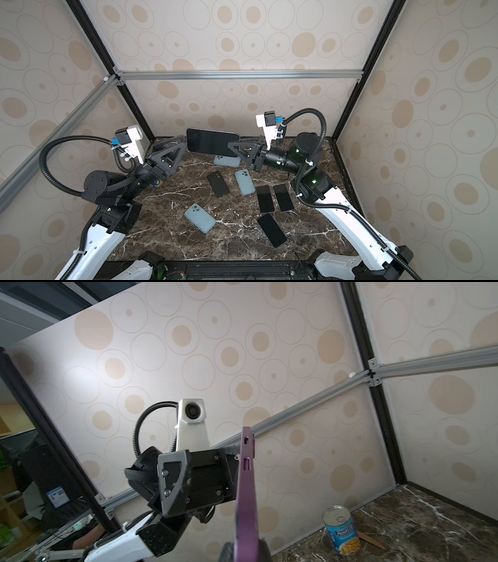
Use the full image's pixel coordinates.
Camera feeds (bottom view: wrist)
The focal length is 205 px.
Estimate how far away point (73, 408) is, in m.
0.62
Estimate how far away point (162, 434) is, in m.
0.67
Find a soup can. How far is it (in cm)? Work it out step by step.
Pixel: (340, 529)
Edges: (329, 535), (355, 525)
Size in the image = √((355 - 329)² + (535 - 525)²) = 28 px
Real size ≈ 8.0 cm
Distance = focal length × real size / size in the image = 205 × 8.0 / 28 = 58.6 cm
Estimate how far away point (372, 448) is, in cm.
79.7
